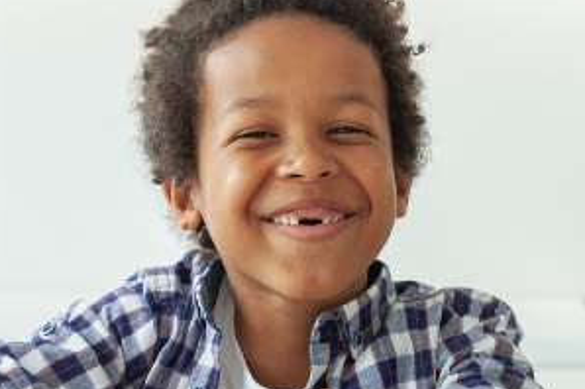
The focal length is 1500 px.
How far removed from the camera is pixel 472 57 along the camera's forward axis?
251 centimetres

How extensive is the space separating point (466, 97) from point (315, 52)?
4.29 feet

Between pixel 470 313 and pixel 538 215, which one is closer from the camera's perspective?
pixel 470 313

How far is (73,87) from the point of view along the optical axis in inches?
102

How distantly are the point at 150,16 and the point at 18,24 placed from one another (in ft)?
0.74

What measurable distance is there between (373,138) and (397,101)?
16cm

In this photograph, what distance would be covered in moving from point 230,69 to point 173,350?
0.80ft

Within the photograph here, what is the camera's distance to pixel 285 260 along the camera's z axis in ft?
3.93

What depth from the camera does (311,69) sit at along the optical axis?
48.4 inches

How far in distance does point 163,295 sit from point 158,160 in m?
0.17

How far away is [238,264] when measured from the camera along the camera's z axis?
1.23 meters

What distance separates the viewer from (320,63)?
1.23 metres

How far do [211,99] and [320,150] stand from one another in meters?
0.14

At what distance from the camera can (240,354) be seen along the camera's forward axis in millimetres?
1321

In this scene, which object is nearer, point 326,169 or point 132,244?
point 326,169

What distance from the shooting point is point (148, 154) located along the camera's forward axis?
1.47 meters

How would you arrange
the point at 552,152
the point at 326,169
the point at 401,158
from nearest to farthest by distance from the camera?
the point at 326,169 → the point at 401,158 → the point at 552,152

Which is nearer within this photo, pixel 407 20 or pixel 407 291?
pixel 407 291

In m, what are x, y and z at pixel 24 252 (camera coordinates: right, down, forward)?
(-0.45, 0.10, 2.59)

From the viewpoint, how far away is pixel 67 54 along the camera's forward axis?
2580 mm

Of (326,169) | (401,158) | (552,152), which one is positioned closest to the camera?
(326,169)

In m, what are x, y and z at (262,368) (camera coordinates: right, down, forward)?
(-0.03, 0.15, 1.31)

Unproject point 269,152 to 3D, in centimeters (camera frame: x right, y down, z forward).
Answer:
(-2, -3, 122)
